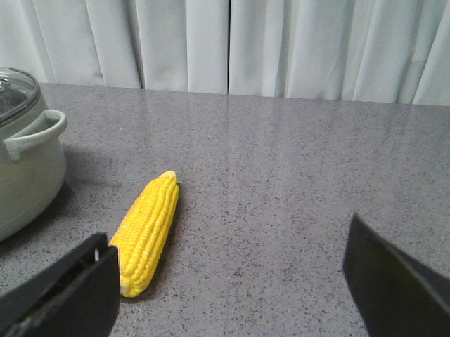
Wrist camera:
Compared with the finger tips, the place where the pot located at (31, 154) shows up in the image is higher.
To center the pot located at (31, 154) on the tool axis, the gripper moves 20 centimeters to the left and 5 centimeters down.
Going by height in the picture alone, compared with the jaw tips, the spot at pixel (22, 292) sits lower.
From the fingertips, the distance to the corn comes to 23 centimeters.
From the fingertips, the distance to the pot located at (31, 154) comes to 32 centimeters.
